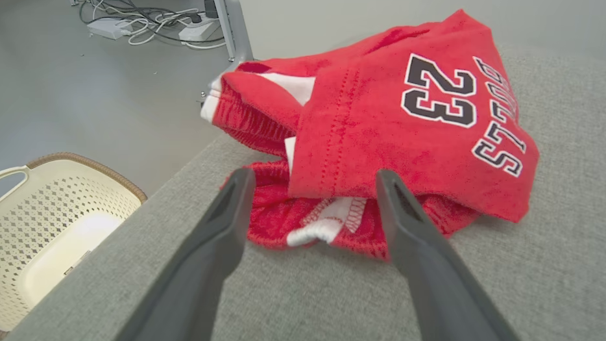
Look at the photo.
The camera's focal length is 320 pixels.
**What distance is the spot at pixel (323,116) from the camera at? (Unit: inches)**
5.3 in

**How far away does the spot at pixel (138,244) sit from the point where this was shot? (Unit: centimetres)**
18.0 cm

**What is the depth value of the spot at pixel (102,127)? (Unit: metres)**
0.966 m

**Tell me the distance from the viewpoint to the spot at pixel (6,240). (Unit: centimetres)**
53.6 cm

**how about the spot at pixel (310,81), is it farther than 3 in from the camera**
yes

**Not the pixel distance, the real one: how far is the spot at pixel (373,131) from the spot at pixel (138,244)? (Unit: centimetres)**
14.2 cm

